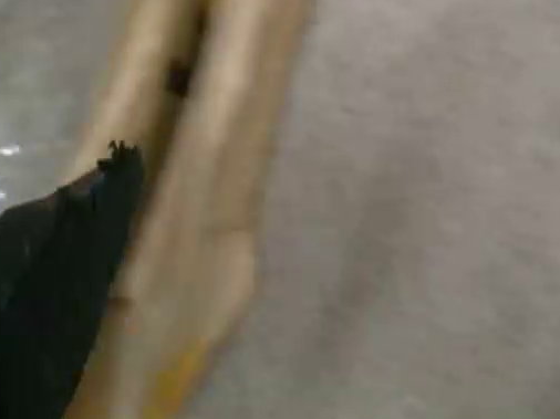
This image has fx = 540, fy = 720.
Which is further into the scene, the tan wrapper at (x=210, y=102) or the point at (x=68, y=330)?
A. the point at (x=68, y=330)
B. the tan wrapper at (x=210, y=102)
B
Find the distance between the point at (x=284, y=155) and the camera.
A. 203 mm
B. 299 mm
A
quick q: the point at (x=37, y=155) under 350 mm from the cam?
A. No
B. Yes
B
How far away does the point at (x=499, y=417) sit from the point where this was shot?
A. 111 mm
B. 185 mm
B
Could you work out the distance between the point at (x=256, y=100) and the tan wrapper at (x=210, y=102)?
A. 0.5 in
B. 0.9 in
B
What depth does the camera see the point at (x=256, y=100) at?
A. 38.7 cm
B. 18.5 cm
B
